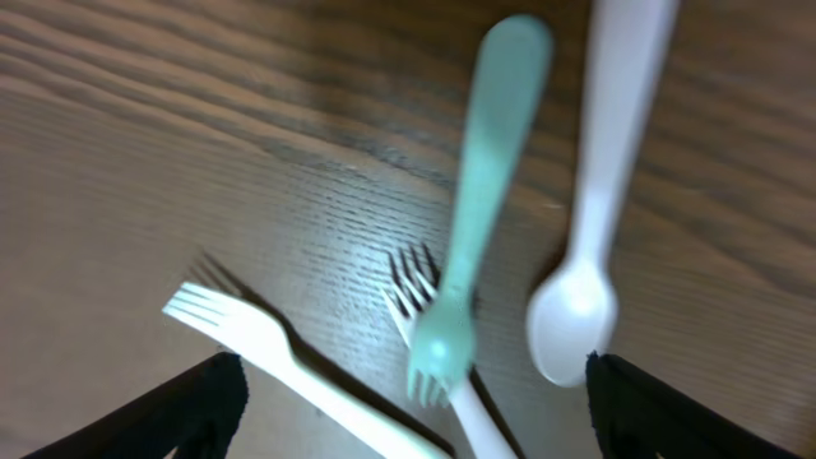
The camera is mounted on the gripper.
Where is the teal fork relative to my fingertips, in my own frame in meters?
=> 0.036 m right / 0.067 m up / 0.080 m forward
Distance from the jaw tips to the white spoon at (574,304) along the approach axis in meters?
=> Approx. 0.067 m
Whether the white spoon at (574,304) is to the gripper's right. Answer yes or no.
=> Yes
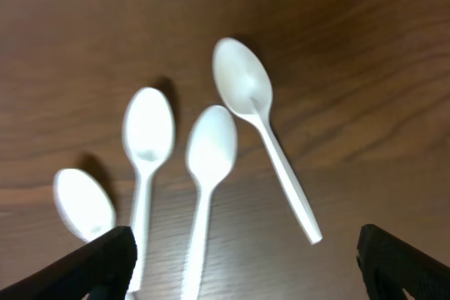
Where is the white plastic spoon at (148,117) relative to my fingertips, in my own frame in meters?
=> 0.073 m left / 0.006 m up / 0.128 m forward
